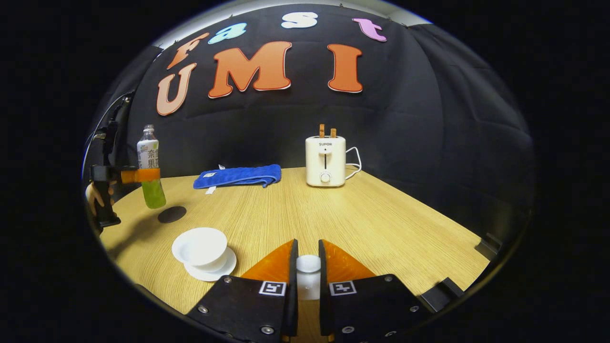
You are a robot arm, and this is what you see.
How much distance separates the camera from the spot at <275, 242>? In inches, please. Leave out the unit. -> 8.9
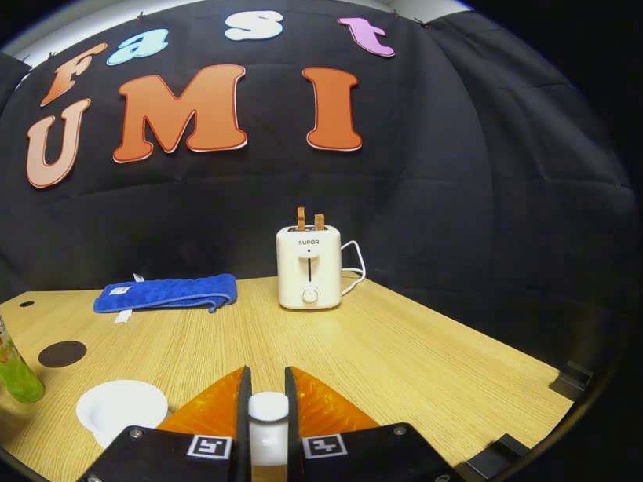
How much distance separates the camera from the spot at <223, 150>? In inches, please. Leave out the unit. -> 22.6
